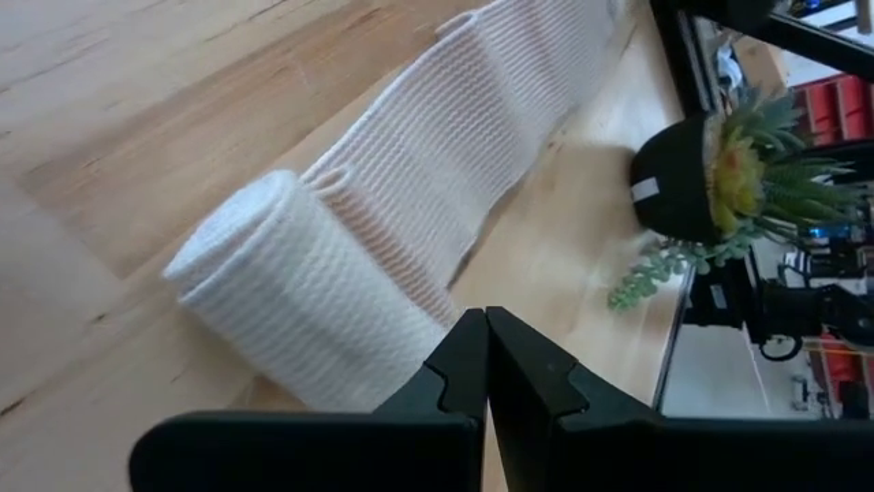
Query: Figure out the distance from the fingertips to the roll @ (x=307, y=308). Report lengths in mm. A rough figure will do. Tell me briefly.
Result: Around 46 millimeters to the roll @ (x=307, y=308).
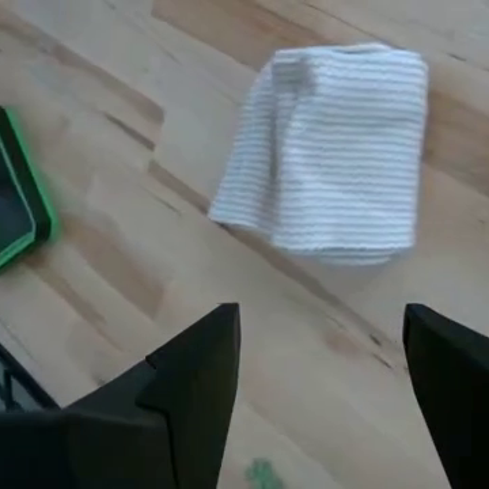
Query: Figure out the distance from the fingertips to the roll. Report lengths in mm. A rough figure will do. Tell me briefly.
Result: Around 88 millimeters to the roll.
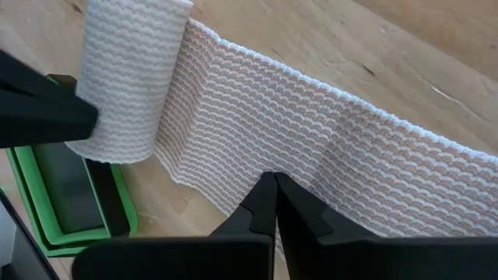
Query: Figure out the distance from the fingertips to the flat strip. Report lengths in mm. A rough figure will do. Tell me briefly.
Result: Around 13 millimeters to the flat strip.
